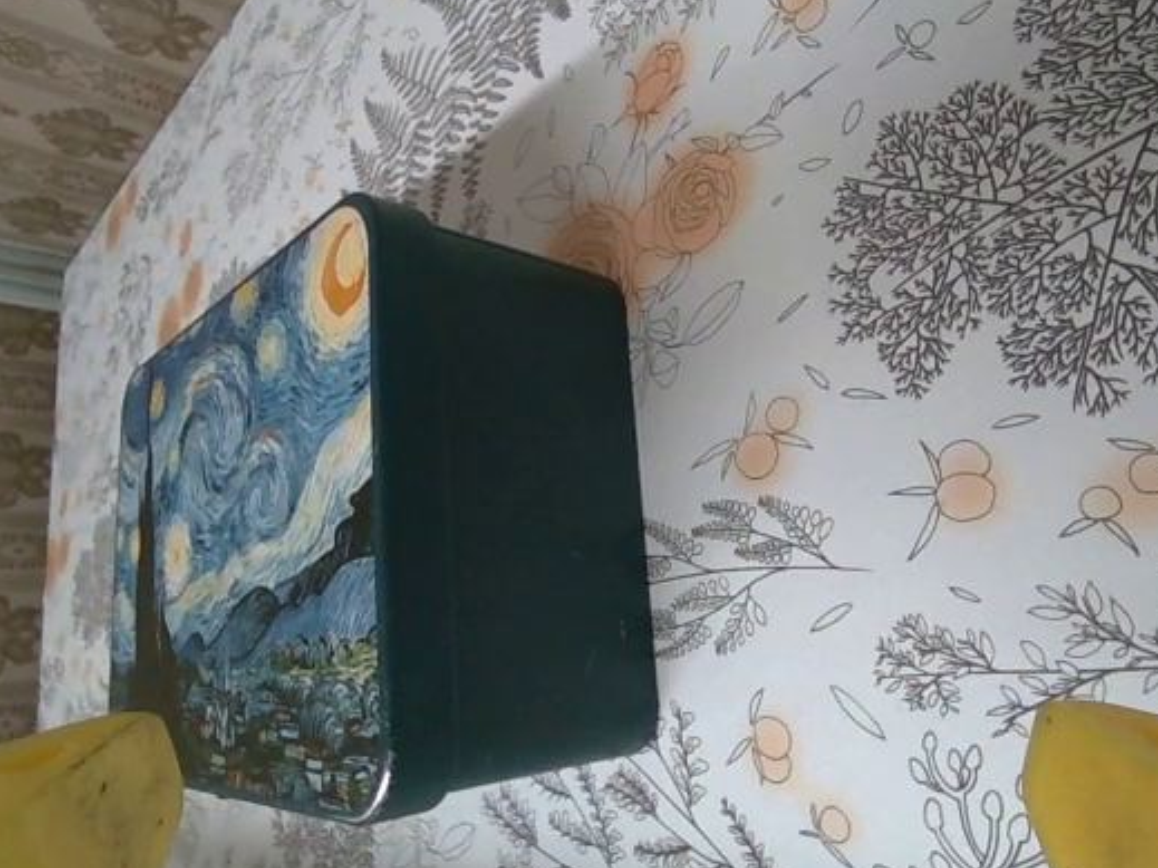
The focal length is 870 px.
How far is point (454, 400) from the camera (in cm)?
18.3
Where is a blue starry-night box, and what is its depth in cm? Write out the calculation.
Pixel: (384, 594)
Edge pixels: (343, 202), (394, 816)
Size in pixels = √((394 - 343)² + (816 - 202)²) = 616 px
Real size ≈ 12.5 cm
Distance from the camera = focal length · real size / size in pixels = 870 · 12.5 / 616 = 17.7 cm
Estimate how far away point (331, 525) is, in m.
0.18
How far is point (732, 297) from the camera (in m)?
0.20
